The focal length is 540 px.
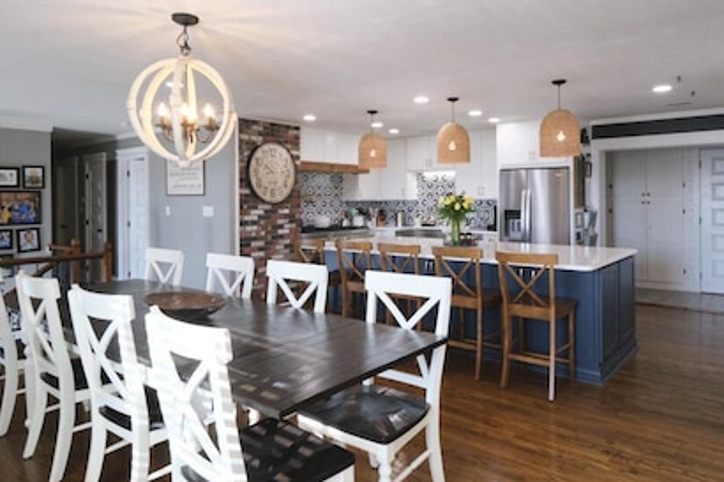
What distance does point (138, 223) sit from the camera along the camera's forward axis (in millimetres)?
7565

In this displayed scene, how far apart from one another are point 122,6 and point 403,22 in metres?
1.41

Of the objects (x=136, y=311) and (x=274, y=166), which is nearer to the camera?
(x=136, y=311)

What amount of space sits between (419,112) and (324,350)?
13.8 feet

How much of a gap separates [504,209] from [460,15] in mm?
4116

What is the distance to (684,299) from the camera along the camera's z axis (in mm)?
6399

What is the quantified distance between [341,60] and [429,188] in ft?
15.2

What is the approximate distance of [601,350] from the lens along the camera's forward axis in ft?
12.1

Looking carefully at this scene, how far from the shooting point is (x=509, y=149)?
21.5 ft

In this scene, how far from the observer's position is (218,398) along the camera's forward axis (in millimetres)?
1433

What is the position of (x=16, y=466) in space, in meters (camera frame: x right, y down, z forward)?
(-1.65, 1.09, 2.59)

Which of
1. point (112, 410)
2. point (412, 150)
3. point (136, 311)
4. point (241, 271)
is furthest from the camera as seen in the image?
point (412, 150)

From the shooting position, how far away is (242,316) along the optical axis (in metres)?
2.67

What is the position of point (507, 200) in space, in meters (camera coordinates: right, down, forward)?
(1.80, -0.50, 6.61)

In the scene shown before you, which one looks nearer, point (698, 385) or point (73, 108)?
point (698, 385)

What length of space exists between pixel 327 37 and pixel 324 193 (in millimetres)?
5004

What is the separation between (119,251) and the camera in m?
7.90

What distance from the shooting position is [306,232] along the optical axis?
7.37m

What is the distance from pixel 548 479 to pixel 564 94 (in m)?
3.60

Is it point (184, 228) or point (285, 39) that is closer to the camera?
point (285, 39)

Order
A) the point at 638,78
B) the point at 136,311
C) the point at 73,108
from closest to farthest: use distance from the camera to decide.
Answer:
1. the point at 136,311
2. the point at 638,78
3. the point at 73,108

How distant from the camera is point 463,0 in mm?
2610

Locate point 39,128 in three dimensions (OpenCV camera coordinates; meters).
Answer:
(-3.96, -1.39, 6.73)
